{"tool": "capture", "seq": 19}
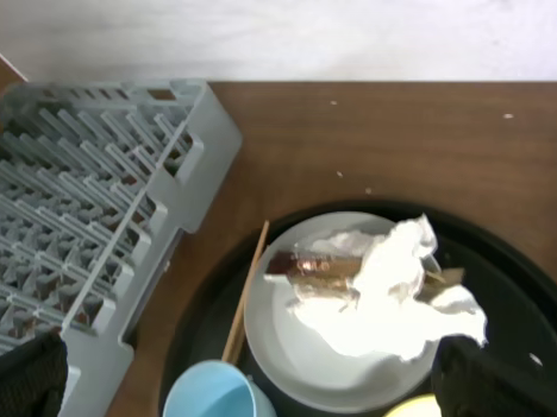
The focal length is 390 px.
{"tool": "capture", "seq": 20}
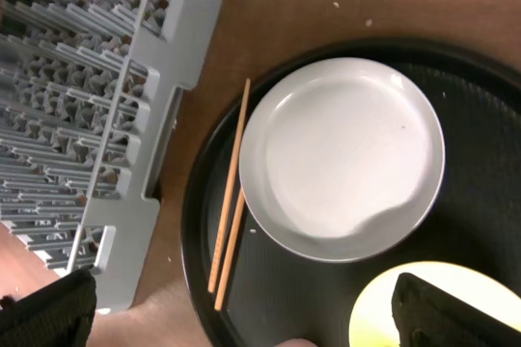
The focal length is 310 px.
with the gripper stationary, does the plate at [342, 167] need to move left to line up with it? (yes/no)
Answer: yes
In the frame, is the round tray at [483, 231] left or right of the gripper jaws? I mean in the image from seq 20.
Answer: right
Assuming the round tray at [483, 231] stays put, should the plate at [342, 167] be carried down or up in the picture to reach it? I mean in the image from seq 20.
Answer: down
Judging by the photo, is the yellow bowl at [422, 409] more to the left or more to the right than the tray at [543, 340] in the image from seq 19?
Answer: left
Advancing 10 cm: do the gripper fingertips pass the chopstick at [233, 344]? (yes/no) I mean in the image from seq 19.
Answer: no
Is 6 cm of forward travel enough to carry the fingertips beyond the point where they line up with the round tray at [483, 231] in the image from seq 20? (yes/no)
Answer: no
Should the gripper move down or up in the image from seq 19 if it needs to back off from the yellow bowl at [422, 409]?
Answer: up
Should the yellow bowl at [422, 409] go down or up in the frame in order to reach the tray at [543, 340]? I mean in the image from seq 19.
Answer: up
